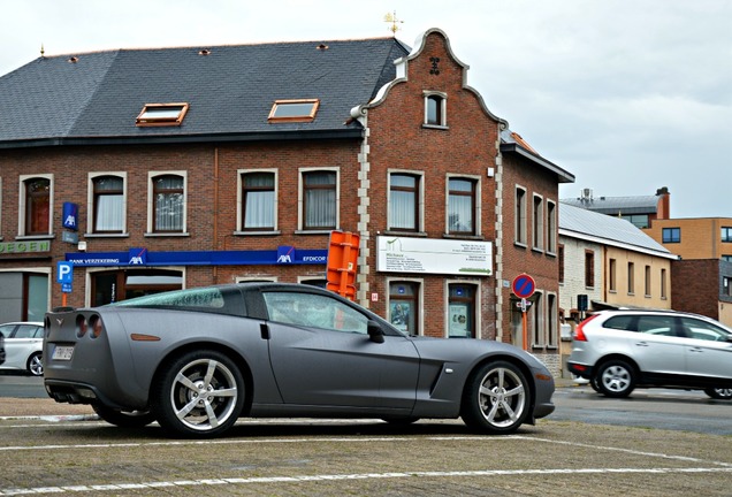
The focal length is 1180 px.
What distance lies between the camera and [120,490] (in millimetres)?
5828

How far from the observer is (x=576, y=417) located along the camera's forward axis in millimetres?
13930

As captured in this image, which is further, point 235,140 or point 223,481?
point 235,140

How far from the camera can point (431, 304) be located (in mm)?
35500

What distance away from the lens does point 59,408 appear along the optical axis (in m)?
13.4

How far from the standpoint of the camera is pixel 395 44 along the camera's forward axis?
128 ft

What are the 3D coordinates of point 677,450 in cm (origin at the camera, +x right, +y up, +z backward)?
(240, -156, -912)

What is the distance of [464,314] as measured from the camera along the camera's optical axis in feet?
119

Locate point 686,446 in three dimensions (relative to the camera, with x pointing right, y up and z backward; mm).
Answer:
(2577, -1596, -9492)

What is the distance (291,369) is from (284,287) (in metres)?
0.74

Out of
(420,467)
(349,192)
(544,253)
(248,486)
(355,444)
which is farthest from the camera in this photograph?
(544,253)

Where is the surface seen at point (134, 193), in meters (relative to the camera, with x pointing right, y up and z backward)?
(-7.14, 1.68, -36.38)

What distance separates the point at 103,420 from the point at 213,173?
994 inches

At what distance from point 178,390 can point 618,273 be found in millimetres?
54787

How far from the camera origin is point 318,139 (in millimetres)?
35312

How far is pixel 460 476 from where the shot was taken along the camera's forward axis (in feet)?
22.0

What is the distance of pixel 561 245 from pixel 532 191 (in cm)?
1371

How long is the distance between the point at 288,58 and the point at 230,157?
5278 millimetres

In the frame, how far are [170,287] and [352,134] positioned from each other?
733cm

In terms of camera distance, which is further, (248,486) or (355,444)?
(355,444)

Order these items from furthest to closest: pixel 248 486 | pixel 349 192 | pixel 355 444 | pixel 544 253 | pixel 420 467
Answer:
1. pixel 544 253
2. pixel 349 192
3. pixel 355 444
4. pixel 420 467
5. pixel 248 486

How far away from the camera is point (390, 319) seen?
1369 inches

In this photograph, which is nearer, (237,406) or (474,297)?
(237,406)
